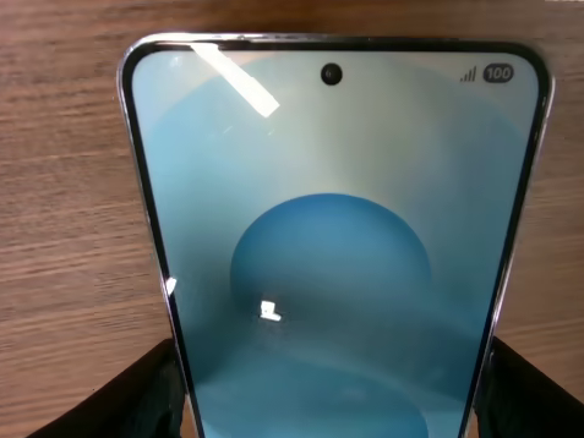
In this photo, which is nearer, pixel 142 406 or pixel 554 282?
pixel 142 406

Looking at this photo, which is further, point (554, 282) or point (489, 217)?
point (554, 282)

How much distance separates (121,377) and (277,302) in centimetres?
3.1

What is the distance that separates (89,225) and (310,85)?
0.080 metres

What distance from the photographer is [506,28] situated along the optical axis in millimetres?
93

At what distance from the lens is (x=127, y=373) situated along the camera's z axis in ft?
0.250

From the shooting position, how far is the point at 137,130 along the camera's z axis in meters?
0.069

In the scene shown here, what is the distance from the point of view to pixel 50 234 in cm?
11.3

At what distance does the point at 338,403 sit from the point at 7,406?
0.424 feet

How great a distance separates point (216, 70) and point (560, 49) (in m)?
0.091

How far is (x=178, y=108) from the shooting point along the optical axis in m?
0.066

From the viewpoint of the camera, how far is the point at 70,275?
12.2 cm

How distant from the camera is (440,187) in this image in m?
0.068

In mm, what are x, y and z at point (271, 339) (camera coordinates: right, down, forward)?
(-4, 26, 85)

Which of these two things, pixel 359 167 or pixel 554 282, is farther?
pixel 554 282

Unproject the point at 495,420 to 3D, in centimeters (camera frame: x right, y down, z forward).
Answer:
(4.0, 4.0, 7.5)

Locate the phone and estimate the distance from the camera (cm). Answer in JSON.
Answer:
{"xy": [329, 245], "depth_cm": 7.5}

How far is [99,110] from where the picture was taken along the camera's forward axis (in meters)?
0.096
